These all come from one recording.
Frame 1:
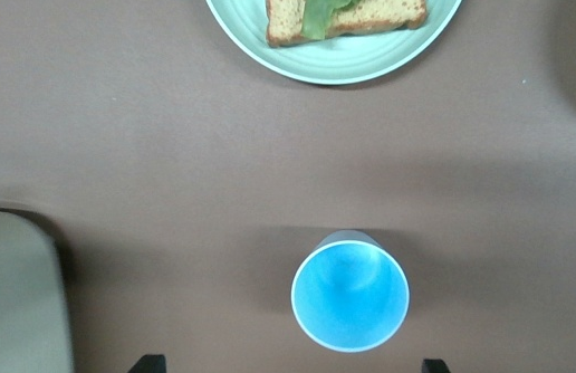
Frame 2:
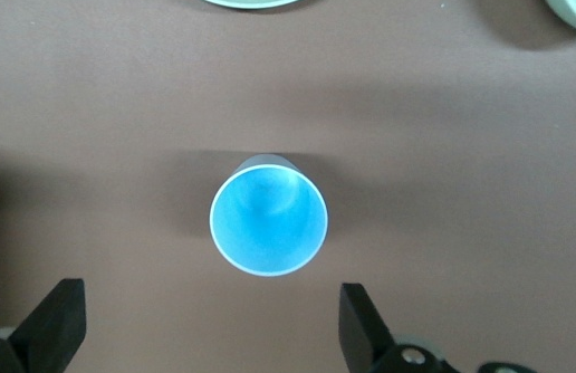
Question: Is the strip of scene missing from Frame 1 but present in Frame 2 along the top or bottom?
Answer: bottom

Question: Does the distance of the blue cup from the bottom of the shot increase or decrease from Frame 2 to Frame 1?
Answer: decrease

